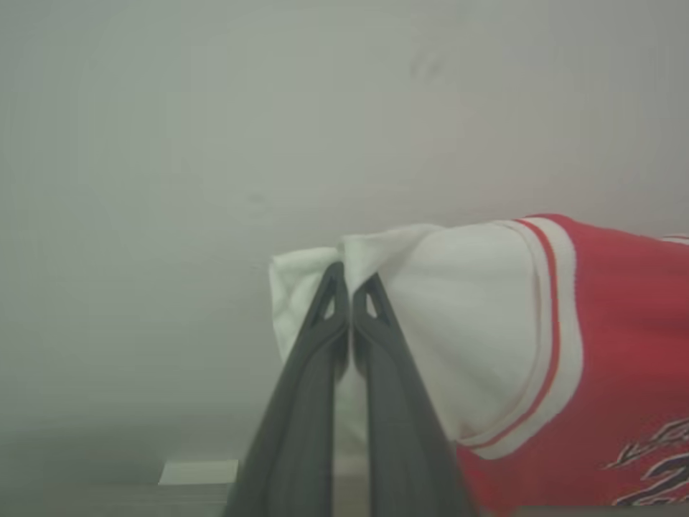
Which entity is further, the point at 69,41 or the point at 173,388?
the point at 173,388

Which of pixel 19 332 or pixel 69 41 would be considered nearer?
pixel 69 41

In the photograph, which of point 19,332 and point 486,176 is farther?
point 19,332

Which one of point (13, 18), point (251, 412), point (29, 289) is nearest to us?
point (13, 18)

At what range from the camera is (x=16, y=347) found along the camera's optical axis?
33.7 centimetres

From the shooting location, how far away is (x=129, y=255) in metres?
0.284

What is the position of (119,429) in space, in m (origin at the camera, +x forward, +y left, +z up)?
(0.381, 0.240, -0.182)

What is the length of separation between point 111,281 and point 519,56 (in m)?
0.348

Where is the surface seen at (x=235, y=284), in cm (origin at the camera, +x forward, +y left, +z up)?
(29.4, 9.0, -2.1)

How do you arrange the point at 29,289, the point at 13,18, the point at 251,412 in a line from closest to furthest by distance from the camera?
the point at 13,18
the point at 29,289
the point at 251,412

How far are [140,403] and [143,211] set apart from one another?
21.7 cm

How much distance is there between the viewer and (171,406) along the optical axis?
36.7 centimetres

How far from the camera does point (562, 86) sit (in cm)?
21.6

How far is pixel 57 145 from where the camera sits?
244 mm

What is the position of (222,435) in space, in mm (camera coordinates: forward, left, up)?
(385, 131, -191)

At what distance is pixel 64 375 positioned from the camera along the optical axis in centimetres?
35.2

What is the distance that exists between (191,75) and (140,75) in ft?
0.107

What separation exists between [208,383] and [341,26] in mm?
328

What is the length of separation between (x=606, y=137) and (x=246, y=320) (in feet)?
1.032

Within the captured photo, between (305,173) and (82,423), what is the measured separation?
14.40 inches

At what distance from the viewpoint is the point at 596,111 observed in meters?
0.222

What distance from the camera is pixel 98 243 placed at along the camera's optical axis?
0.280 meters

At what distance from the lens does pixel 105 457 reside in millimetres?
398
